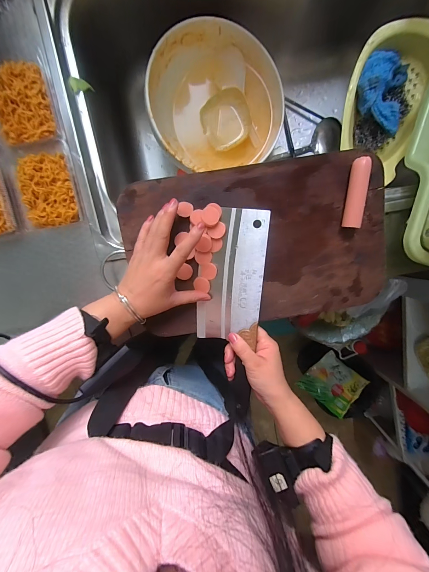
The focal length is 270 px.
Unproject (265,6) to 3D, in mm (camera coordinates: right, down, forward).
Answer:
(87, -473, 456)

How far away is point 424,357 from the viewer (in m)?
0.770

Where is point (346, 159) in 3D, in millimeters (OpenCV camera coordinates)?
(174, -166, 354)

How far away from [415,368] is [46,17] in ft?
3.690

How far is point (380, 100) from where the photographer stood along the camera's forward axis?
41.4cm

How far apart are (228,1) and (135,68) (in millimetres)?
188

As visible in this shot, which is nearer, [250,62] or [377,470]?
[250,62]

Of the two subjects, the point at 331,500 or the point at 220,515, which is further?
the point at 331,500

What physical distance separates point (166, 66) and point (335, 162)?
34.7 cm

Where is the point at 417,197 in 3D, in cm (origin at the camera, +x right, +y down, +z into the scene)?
(27.3, -11.9, 36.1)

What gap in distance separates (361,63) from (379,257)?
30.9 centimetres

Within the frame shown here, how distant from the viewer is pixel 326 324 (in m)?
0.524

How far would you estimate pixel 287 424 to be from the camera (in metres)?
0.338

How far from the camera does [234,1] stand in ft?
1.478

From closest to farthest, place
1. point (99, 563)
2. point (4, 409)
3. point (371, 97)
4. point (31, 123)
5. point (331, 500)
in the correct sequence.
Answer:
point (99, 563), point (4, 409), point (331, 500), point (31, 123), point (371, 97)

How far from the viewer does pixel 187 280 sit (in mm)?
376

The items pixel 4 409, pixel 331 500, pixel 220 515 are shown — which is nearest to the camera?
pixel 220 515

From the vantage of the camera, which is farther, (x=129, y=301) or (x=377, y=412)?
(x=377, y=412)

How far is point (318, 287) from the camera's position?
1.284 feet

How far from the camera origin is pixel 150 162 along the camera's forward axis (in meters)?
0.560

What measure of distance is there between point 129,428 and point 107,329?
0.370 feet

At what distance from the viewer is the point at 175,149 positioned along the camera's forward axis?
51.0cm

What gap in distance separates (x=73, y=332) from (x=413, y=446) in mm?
1304
